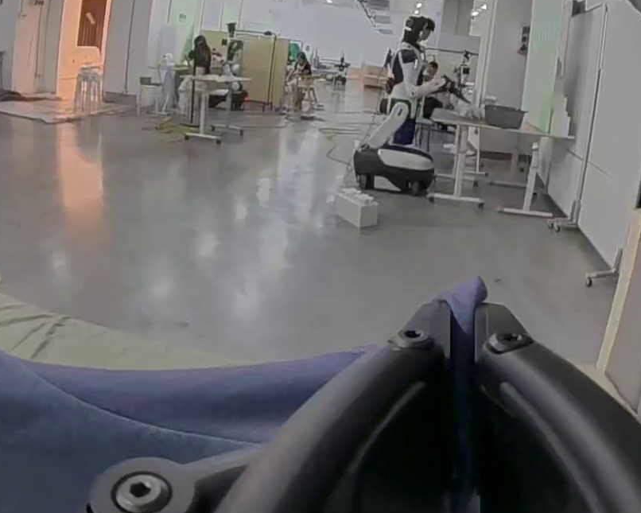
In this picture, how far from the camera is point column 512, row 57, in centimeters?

474.3

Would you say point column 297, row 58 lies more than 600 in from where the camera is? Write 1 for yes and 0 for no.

0

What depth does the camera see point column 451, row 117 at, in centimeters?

365.3

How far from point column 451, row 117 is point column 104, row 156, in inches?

135.2

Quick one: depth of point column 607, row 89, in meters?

2.421

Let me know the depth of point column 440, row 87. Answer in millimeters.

3601

